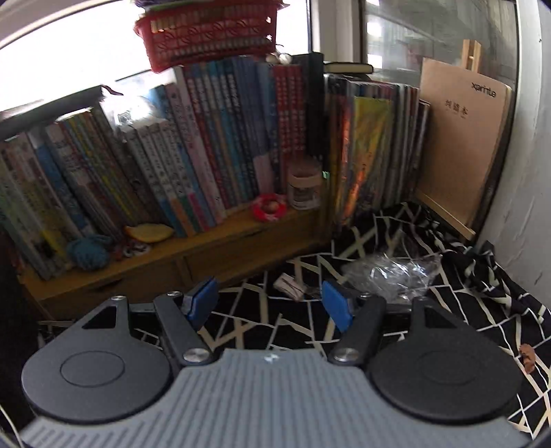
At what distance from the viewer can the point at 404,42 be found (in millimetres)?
361

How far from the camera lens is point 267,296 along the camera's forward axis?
33.8 cm

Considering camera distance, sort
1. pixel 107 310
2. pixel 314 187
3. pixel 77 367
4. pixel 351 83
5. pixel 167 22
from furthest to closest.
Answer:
pixel 314 187, pixel 351 83, pixel 167 22, pixel 107 310, pixel 77 367

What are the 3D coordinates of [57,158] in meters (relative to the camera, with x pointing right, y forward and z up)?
(-0.270, 0.229, 0.079)

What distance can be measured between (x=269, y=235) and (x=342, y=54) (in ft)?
1.41

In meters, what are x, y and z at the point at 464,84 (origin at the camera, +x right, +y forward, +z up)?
(0.289, 0.267, 0.209)

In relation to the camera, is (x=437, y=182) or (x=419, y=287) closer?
(x=419, y=287)

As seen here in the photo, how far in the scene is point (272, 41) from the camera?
28.5cm

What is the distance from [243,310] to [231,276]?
0.06 metres

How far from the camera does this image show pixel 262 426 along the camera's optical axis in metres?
0.04

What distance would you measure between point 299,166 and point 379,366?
32.6cm

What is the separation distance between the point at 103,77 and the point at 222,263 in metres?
0.42

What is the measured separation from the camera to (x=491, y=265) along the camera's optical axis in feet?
0.97

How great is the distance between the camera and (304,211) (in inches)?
14.91

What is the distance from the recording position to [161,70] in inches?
10.26

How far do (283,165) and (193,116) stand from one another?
0.15m

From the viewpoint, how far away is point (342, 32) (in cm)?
43.3

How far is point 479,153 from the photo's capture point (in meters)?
0.29

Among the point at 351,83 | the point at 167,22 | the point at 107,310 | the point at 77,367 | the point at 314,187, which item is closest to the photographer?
the point at 77,367

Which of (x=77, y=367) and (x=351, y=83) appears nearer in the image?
(x=77, y=367)

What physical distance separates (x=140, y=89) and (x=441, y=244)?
0.50 m

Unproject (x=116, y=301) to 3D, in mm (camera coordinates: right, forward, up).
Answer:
(-55, 75, -28)

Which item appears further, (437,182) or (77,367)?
(437,182)
